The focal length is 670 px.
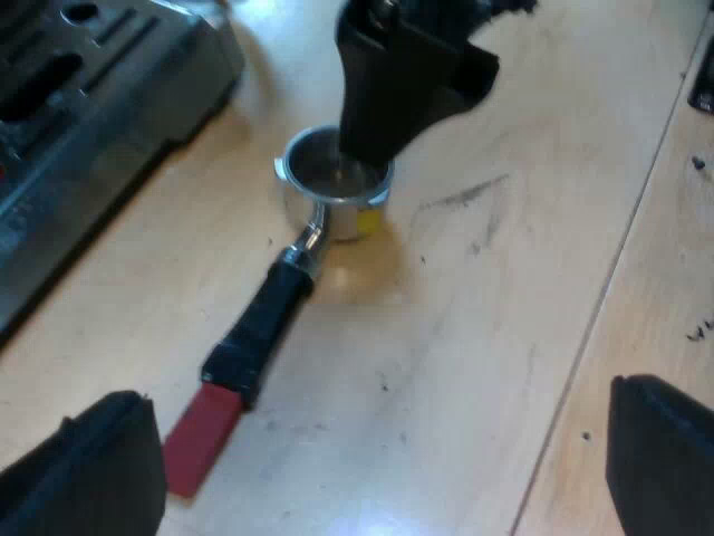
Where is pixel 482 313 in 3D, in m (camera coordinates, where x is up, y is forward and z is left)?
(-0.015, 0.357, -0.062)

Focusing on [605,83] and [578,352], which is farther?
[605,83]

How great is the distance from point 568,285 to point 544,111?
13.0 cm

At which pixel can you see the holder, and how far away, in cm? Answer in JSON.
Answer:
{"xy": [304, 248], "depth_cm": 34.9}

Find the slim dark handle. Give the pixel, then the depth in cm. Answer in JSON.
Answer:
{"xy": [266, 324], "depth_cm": 32.4}

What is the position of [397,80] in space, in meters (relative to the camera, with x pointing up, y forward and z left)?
(0.072, 0.239, -0.011)

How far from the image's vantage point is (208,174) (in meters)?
0.39

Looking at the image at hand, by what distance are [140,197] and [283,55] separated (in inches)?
5.59

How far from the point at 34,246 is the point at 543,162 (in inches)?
11.21

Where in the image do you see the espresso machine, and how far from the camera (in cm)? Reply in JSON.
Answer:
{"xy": [78, 123], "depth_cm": 33.1}

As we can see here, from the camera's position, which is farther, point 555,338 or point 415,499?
point 555,338

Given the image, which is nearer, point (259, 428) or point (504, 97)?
point (259, 428)

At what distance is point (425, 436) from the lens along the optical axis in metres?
0.32

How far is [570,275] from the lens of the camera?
0.37 meters

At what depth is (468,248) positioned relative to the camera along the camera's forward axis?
377 mm

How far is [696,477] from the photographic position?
9.2 centimetres

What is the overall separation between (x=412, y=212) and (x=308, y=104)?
10.3 centimetres

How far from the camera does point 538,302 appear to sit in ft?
1.19

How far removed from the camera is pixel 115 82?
347mm

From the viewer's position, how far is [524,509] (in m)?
0.31
